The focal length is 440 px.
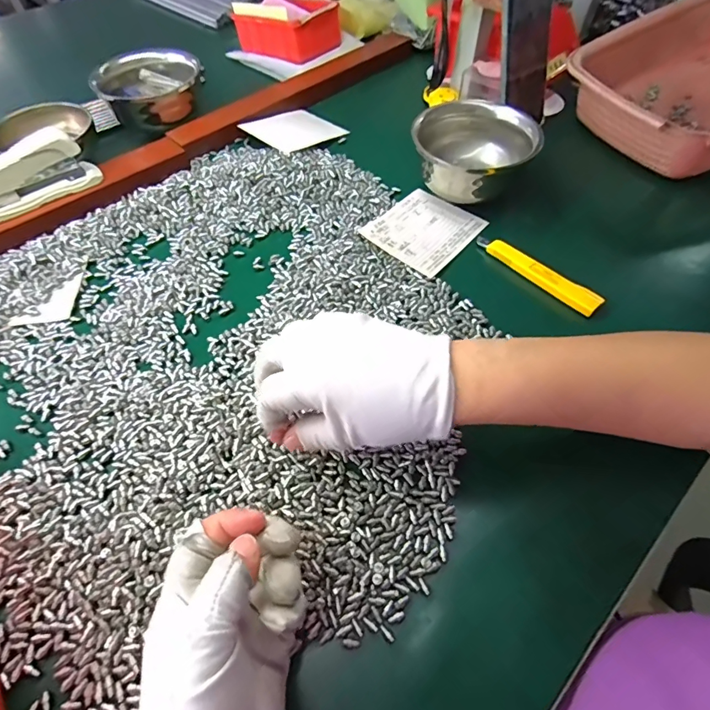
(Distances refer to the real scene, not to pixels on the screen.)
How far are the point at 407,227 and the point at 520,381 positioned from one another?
0.837 feet

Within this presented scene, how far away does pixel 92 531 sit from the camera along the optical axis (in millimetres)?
281

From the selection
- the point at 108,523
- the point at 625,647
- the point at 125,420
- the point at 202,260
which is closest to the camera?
the point at 625,647

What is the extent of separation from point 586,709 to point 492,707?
4.7cm

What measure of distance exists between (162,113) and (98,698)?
56.4 centimetres

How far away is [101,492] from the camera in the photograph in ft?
0.990

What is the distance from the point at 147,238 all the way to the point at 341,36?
17.72 inches

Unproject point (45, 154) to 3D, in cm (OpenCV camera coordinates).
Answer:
(-30.5, -19.8, 43.2)

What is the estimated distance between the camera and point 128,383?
35.0 centimetres

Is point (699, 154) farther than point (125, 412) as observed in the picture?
Yes

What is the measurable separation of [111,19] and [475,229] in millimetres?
806

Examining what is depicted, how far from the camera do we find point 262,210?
466 millimetres

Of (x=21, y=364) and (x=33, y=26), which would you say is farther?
(x=33, y=26)

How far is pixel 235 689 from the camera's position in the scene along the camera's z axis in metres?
0.182

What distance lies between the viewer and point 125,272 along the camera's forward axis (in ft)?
1.393

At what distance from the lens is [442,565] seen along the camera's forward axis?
272mm

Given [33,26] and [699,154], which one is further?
[33,26]

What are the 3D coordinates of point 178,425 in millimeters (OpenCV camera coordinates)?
(-132, 53, 327)

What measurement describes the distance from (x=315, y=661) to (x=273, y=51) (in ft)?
2.427

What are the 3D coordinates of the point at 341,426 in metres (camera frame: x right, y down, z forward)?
(-0.008, 0.041, 0.253)

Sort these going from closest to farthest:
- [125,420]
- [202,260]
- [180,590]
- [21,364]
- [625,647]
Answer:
[180,590] → [625,647] → [125,420] → [21,364] → [202,260]

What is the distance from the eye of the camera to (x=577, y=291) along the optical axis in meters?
0.386

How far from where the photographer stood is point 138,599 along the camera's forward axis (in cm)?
25.7
